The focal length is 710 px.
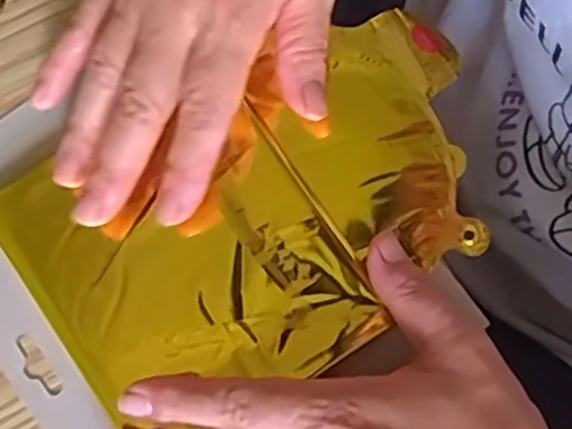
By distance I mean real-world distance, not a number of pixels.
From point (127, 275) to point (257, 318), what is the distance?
0.178 ft

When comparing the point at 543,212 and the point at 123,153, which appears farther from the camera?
the point at 543,212

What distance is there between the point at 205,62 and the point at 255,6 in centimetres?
2.7

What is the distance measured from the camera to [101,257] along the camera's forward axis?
286mm

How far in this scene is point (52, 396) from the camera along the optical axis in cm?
28.8

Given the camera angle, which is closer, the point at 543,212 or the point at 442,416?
the point at 442,416

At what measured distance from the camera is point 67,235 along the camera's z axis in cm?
28.8

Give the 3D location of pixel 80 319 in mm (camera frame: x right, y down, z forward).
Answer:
(-80, 41, 285)

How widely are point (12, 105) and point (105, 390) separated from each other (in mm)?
128

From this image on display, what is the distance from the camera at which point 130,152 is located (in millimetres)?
269

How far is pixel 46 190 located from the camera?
294mm

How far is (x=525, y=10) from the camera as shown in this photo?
0.307 meters

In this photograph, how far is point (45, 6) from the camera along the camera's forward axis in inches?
12.64

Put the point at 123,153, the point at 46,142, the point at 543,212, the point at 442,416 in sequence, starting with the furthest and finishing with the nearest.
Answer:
1. the point at 543,212
2. the point at 46,142
3. the point at 123,153
4. the point at 442,416

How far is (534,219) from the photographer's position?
0.344 m

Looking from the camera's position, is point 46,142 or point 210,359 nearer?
point 210,359

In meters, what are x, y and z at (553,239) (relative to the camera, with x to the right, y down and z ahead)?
(0.132, 0.013, 0.339)

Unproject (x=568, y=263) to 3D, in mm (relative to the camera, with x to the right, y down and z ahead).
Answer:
(139, 24, 337)

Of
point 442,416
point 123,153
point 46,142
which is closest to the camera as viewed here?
point 442,416

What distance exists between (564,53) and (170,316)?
0.195 meters

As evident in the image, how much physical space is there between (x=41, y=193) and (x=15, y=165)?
21 millimetres

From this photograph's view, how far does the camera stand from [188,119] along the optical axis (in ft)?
0.856

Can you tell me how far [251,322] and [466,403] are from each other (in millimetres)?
89
